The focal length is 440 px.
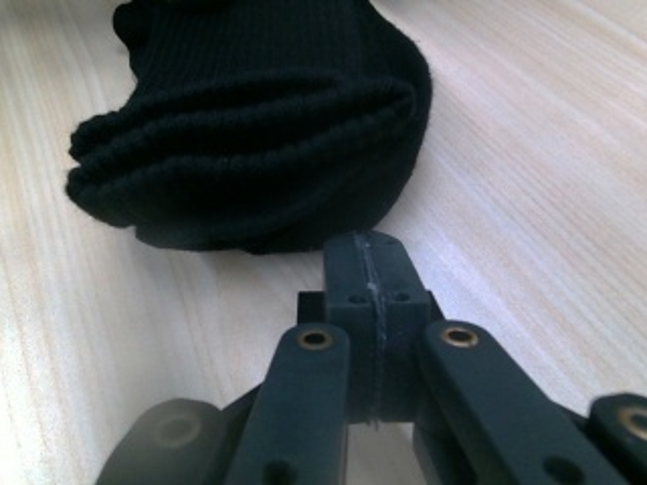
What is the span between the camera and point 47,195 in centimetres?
14.4

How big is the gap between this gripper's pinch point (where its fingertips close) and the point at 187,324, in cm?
4.6

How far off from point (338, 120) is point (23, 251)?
0.107 meters

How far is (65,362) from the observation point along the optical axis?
0.112 meters

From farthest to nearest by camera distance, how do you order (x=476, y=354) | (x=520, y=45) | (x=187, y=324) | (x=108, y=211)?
1. (x=520, y=45)
2. (x=187, y=324)
3. (x=108, y=211)
4. (x=476, y=354)

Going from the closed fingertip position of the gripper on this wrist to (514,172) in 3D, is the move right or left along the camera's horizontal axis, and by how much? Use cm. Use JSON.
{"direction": "right", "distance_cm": 4.7}

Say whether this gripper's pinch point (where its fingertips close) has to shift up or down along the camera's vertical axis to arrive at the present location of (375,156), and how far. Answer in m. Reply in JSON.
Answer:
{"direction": "up", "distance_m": 0.025}

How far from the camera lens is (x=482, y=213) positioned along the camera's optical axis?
121mm

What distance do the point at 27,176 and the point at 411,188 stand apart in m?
0.129

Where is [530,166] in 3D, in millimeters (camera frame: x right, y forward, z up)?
(60, 127, 22)

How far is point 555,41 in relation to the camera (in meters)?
0.152

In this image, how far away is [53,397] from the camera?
10.8 cm

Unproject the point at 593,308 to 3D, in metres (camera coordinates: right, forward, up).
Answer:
(0.064, 0.104, -0.016)

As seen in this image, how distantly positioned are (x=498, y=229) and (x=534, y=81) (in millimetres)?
60

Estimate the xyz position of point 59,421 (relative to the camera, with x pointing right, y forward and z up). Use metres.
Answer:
(-0.063, 0.104, -0.043)

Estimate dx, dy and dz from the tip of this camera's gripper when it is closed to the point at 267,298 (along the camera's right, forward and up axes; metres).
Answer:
(-0.023, 0.002, -0.008)

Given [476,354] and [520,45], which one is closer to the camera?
[476,354]

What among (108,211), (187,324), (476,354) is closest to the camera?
(476,354)

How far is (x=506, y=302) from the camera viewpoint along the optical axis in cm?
10.7

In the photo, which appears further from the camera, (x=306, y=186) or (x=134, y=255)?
(x=134, y=255)

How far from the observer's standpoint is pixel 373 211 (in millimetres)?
102

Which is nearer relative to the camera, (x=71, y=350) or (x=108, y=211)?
(x=108, y=211)

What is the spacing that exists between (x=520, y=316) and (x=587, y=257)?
25 mm

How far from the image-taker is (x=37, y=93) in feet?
0.561

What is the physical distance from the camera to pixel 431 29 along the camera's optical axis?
16.3cm

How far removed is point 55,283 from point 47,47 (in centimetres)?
12.0
